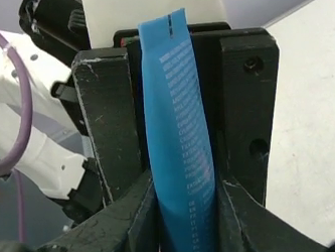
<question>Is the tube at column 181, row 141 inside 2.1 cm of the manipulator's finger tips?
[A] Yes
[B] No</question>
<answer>B</answer>
